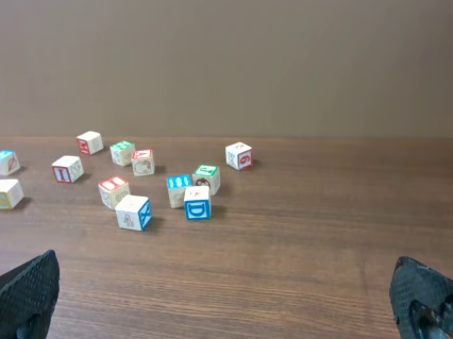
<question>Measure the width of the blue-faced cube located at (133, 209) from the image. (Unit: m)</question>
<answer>around 0.040 m</answer>
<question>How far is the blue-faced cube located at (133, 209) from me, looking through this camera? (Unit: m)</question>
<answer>around 0.396 m</answer>
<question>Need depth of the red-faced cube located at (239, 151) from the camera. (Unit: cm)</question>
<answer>around 51.2 cm</answer>
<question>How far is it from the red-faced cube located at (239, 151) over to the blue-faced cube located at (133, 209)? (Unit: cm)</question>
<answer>around 18.4 cm</answer>
